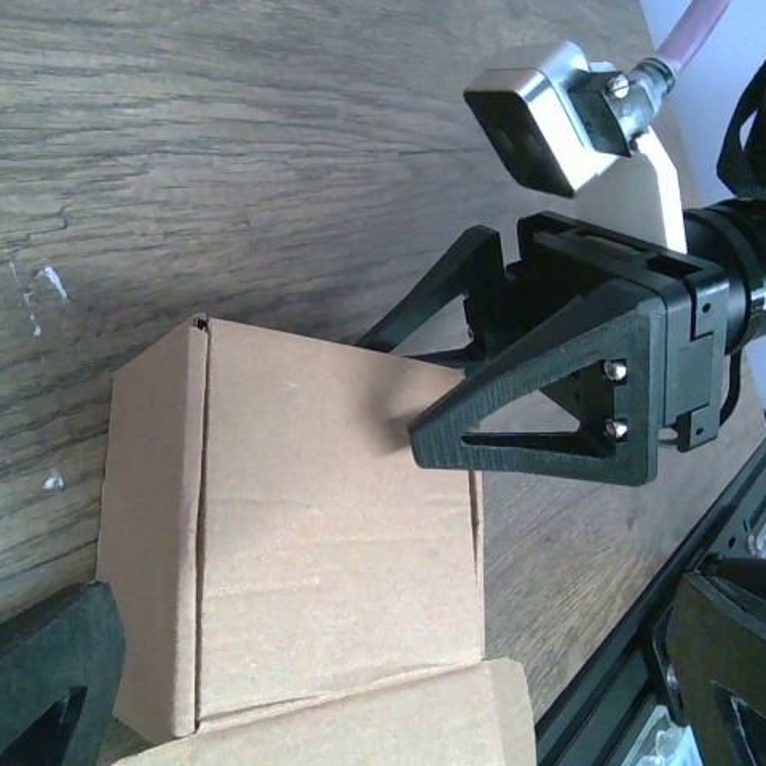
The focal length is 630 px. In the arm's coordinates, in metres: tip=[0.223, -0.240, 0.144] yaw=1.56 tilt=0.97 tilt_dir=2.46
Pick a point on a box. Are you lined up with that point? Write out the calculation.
Box: pixel (292, 570)
Going straight down, the gripper lands at: (187, 596)
Offset right in the picture ≈ 0.028 m
Offset up in the picture ≈ 0.006 m
Picture right, in the arm's axes = (cos(yaw), sin(yaw)) = (cos(1.56), sin(1.56)) = (0.011, 1.000)
Picture up, in the arm's axes = (-sin(yaw), cos(yaw)) = (-1.000, 0.011)
Move = offset right * picture right + offset up * picture up = 0.028 * (0.011, 1.000) + 0.006 * (-1.000, 0.011) = (-0.006, 0.028) m
New position = tip + move = (0.223, -0.240) + (-0.006, 0.028) = (0.217, -0.212) m
Length of the move = sqrt((-0.006)^2 + 0.028^2) = 0.029 m
Lined up (within 0.02 m)? 0.029 >= 0.02, so no
